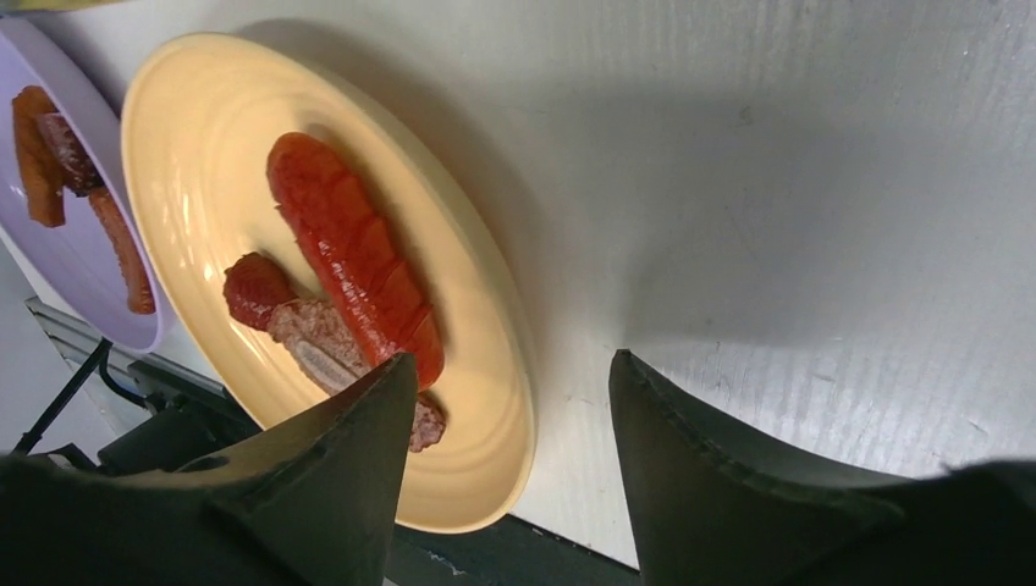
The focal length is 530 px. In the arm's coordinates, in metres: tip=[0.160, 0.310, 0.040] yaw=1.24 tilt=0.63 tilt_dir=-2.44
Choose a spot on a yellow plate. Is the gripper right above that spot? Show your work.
Yellow plate: pixel (221, 94)
Going straight down, the gripper lands at: (554, 319)
Offset right in the picture ~ -0.126 m
Offset up in the picture ~ 0.057 m
Picture right, in the arm's axes = (cos(yaw), sin(yaw)) = (cos(1.24), sin(1.24)) = (0.325, 0.946)
Picture up, in the arm's axes = (-sin(yaw), cos(yaw)) = (-0.946, 0.325)
Move = offset right * picture right + offset up * picture up = -0.126 * (0.325, 0.946) + 0.057 * (-0.946, 0.325) = (-0.095, -0.101) m
Target = tip + move = (0.160, 0.310) + (-0.095, -0.101) = (0.065, 0.209) m
Length of the move = sqrt((-0.095)**2 + (-0.101)**2) = 0.139 m
Lined up (within 0.02 m)? 0.139 >= 0.02, so no
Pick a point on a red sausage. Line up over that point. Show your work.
Red sausage: pixel (343, 232)
Going straight down, the gripper lands at: (554, 319)
Offset right in the picture ~ -0.060 m
Offset up in the picture ~ 0.026 m
Picture right, in the arm's axes = (cos(yaw), sin(yaw)) = (cos(1.24), sin(1.24)) = (0.325, 0.946)
Picture up, in the arm's axes = (-sin(yaw), cos(yaw)) = (-0.946, 0.325)
Move = offset right * picture right + offset up * picture up = -0.060 * (0.325, 0.946) + 0.026 * (-0.946, 0.325) = (-0.044, -0.048) m
Target = tip + move = (0.160, 0.310) + (-0.044, -0.048) = (0.116, 0.262) m
Length of the move = sqrt((-0.044)**2 + (-0.048)**2) = 0.065 m
Lined up before moving (within 0.02 m)? 0.065 >= 0.02, so no
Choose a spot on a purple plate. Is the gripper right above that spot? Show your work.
Purple plate: pixel (70, 253)
Going straight down, the gripper lands at: (554, 319)
Offset right in the picture ~ -0.353 m
Offset up in the picture ~ -0.066 m, after correcting for the viewing angle (in raw pixels, the point is above the landing spot)
Picture right, in the arm's axes = (cos(yaw), sin(yaw)) = (cos(1.24), sin(1.24)) = (0.325, 0.946)
Picture up, in the arm's axes = (-sin(yaw), cos(yaw)) = (-0.946, 0.325)
Move = offset right * picture right + offset up * picture up = -0.353 * (0.325, 0.946) + (-0.066) * (-0.946, 0.325) = (-0.052, -0.355) m
Target = tip + move = (0.160, 0.310) + (-0.052, -0.355) = (0.108, -0.045) m
Length of the move = sqrt((-0.052)**2 + (-0.355)**2) = 0.359 m
Lined up (within 0.02 m)? 0.359 >= 0.02, so no
